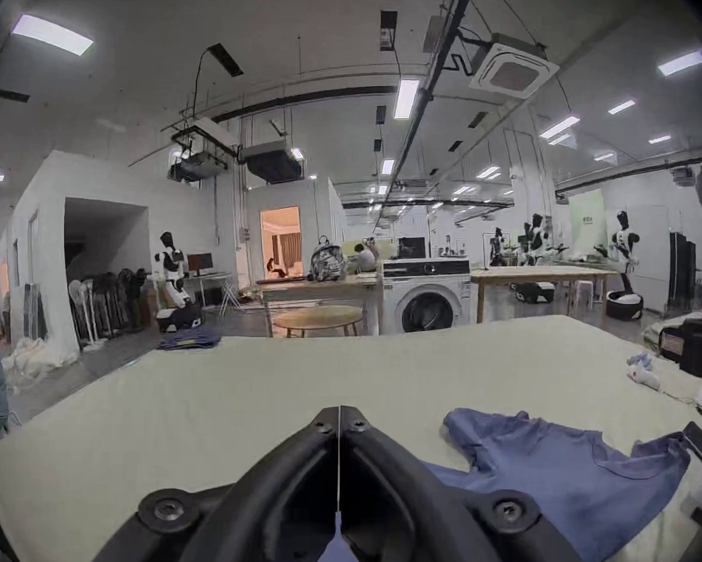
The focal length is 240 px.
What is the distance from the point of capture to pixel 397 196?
28.548 ft

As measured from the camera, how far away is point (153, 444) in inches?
11.97

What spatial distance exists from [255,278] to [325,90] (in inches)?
197.48

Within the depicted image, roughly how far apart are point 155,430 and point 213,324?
373.6cm

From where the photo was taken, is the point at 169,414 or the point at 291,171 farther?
the point at 291,171

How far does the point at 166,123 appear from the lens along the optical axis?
3.92 m

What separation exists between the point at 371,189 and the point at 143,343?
333.02 inches

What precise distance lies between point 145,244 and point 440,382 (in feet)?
17.69

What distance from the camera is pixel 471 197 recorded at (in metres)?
8.20

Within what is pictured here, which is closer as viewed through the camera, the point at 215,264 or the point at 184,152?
the point at 184,152

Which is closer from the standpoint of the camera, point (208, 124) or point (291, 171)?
point (208, 124)

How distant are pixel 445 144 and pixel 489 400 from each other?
10.19m

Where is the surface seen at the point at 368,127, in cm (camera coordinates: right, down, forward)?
(65.2, -519.1, 730.0)

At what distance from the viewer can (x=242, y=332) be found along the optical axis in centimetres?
309.5

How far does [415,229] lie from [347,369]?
26.838 feet

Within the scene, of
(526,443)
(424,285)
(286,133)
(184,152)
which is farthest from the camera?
(286,133)

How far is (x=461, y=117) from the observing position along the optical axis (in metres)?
6.31

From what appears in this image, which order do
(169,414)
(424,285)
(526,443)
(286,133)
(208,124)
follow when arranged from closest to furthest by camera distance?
1. (526,443)
2. (169,414)
3. (424,285)
4. (208,124)
5. (286,133)

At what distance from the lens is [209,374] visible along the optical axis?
0.64 meters

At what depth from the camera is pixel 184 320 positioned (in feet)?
9.90

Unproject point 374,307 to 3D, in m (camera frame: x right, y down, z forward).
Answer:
(0.175, 0.195, 1.808)

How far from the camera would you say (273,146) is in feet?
15.54

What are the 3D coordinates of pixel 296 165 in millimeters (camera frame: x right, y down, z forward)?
(-1363, -2996, 5790)
